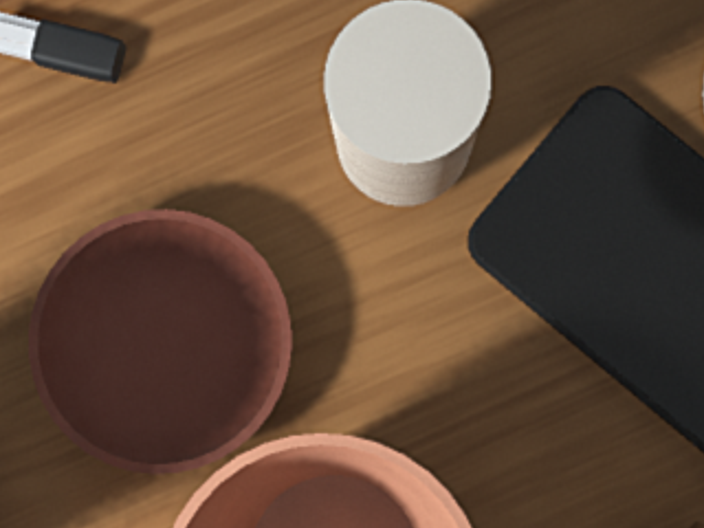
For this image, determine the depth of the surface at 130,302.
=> 412 millimeters.
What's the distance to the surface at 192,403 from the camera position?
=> 408 millimeters.
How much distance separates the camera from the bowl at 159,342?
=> 410 millimeters.
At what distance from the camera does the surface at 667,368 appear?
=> 401 millimeters.
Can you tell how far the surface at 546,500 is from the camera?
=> 406 millimeters.
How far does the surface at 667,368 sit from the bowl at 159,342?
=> 163 millimeters.
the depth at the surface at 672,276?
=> 403 millimeters.
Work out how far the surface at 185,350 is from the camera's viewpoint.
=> 410 millimeters.
